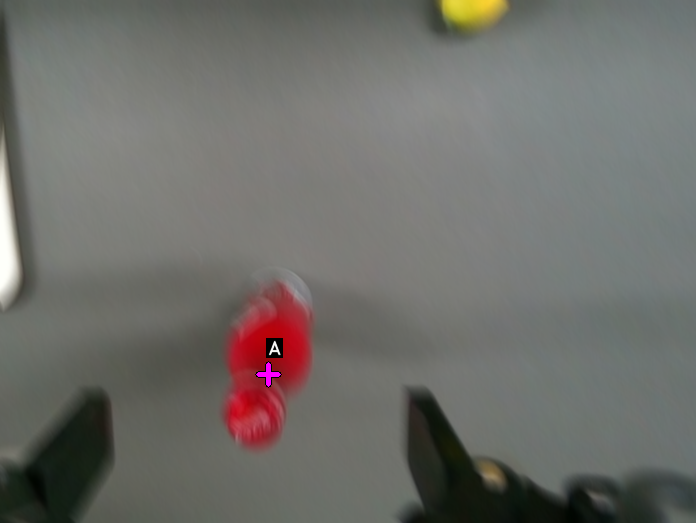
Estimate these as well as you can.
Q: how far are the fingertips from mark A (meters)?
0.123
